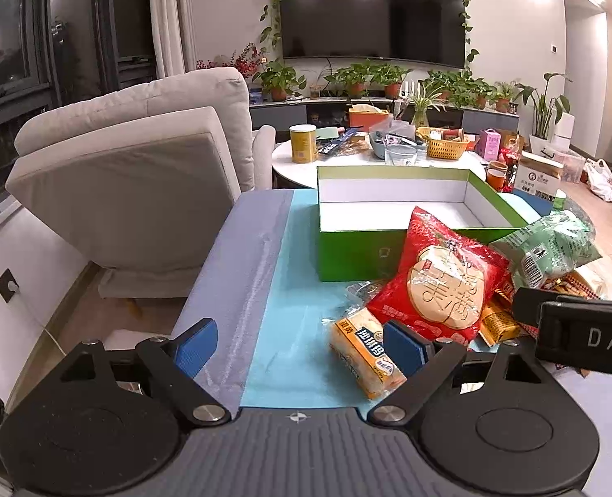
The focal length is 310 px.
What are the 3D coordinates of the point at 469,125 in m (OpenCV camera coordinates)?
(1.449, -1.083, 2.294)

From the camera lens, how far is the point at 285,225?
477mm

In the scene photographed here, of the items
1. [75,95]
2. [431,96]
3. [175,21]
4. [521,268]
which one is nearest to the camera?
[521,268]

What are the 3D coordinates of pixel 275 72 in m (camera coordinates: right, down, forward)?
(-0.227, -1.359, 2.101)

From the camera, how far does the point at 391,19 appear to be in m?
1.946

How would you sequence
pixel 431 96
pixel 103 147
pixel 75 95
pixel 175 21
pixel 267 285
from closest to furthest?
pixel 267 285
pixel 103 147
pixel 75 95
pixel 175 21
pixel 431 96

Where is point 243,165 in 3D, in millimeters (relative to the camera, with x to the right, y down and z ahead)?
(-142, -190, 678)

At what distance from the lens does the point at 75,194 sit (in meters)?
0.514

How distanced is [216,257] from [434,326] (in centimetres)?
29.1

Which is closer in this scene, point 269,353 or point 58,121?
point 269,353

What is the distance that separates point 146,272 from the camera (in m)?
0.877

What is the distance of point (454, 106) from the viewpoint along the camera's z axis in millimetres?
2220

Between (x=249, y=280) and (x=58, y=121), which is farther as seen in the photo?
(x=58, y=121)

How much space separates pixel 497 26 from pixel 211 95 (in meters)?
3.012

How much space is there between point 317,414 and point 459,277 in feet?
0.812

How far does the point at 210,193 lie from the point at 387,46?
92.16 inches

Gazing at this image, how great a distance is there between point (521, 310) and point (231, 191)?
562mm

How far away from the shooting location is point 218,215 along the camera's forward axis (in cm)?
65.4

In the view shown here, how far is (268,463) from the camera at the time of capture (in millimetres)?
45

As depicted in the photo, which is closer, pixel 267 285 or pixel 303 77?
pixel 267 285

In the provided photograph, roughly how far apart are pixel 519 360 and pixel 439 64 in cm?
288.4

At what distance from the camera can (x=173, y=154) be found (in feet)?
1.560

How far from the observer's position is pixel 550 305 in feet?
0.295
